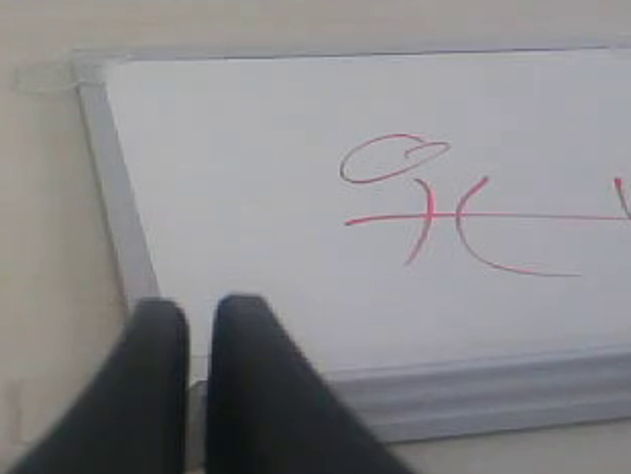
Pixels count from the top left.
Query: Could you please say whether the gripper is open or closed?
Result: Nearly closed, with a narrow gap.
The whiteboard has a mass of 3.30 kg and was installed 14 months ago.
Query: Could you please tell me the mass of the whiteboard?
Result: The whiteboard has a mass of 3.30 kg.
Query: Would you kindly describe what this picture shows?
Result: A gray-framed whiteboard with red hand-drawn marks is mounted on a pale wall, with two dark gripper fingers in the foreground.
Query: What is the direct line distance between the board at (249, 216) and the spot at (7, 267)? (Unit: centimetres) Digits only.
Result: 11.0
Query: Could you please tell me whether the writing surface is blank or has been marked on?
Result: It has been marked on with red lines and curves.
